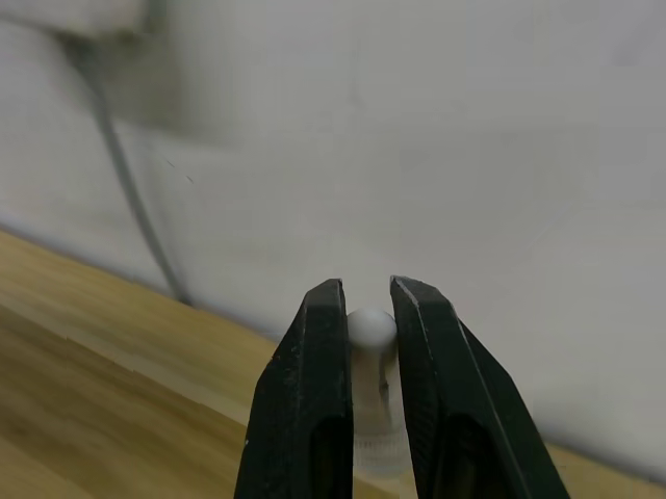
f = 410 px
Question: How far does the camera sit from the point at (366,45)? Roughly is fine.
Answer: Around 0.17 m.

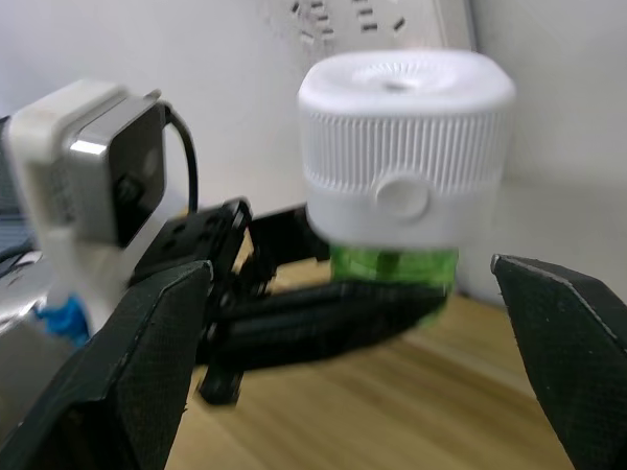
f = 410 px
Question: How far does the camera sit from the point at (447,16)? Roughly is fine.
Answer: Around 0.19 m.

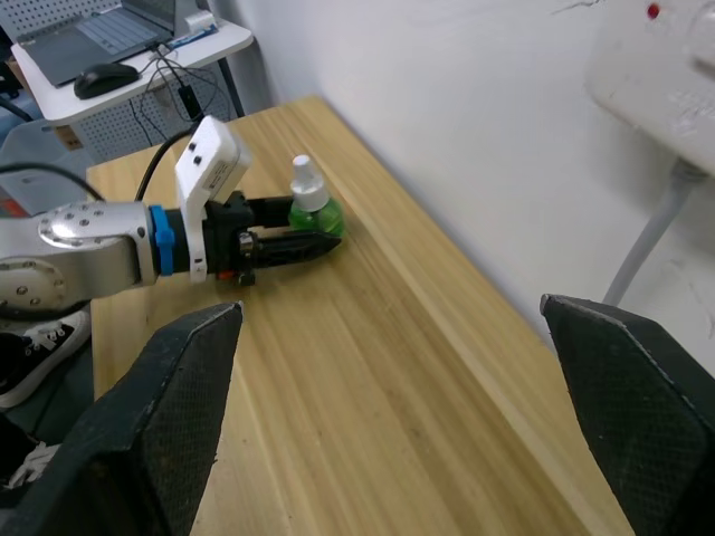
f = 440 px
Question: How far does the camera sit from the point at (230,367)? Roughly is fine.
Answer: Around 0.10 m.

